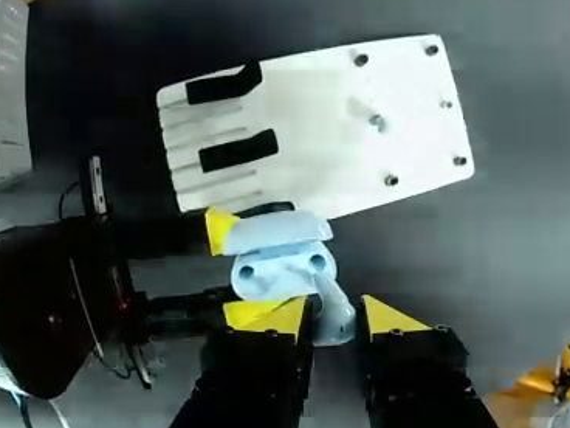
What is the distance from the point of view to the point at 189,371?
32.6 cm

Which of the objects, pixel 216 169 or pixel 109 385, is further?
pixel 109 385

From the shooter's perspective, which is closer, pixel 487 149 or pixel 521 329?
pixel 487 149

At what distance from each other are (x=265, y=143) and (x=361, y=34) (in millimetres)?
153

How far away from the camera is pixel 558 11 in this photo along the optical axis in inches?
11.25

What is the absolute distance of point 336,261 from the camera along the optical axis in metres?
0.315

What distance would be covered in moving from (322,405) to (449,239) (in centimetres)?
24.2

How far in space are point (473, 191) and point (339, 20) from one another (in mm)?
231

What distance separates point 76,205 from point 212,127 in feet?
0.569

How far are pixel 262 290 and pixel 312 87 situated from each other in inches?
8.09

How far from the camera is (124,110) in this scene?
28.9 cm

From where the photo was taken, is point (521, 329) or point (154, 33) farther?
point (521, 329)

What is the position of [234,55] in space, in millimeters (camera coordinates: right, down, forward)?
(-53, -149, 286)

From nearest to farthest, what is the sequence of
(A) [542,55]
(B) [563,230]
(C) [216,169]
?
(C) [216,169] → (A) [542,55] → (B) [563,230]

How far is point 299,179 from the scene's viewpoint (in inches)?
11.73

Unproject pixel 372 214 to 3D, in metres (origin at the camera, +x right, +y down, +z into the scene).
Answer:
(0.084, 0.001, 0.310)

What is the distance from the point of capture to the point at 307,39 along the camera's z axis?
0.286 metres

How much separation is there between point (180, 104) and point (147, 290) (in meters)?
0.185

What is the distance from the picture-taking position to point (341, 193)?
11.86 inches

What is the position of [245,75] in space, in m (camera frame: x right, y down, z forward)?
(-0.036, -0.113, 0.255)

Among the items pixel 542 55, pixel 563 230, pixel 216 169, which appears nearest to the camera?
pixel 216 169

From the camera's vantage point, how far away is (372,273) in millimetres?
318

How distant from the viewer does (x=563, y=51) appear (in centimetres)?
29.4
